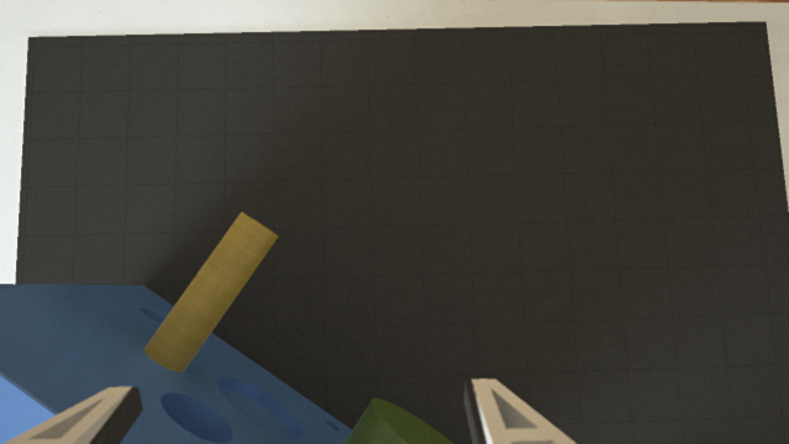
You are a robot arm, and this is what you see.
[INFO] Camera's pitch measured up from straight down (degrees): 7
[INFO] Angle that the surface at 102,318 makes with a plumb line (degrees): 0
